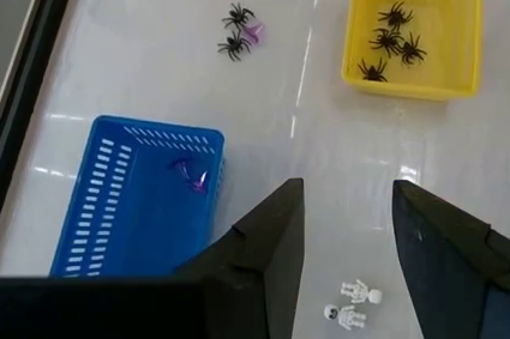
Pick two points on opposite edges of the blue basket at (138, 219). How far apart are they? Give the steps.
Real size ≈ 11.7 cm
Edges: (72, 195), (213, 213)
Apparent size = √((213 - 72)² + (213 - 195)²) = 142 px
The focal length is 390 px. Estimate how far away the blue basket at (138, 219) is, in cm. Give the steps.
Depth = focal length · real size / apparent size = 390 · 11.7 / 142 = 32.1 cm
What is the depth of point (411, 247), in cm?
9.0
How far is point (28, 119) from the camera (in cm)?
38.7
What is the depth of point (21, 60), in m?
0.39
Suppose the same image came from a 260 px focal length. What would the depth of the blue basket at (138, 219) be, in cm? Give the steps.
Depth = focal length · real size / apparent size = 260 · 11.7 / 142 = 21.4 cm
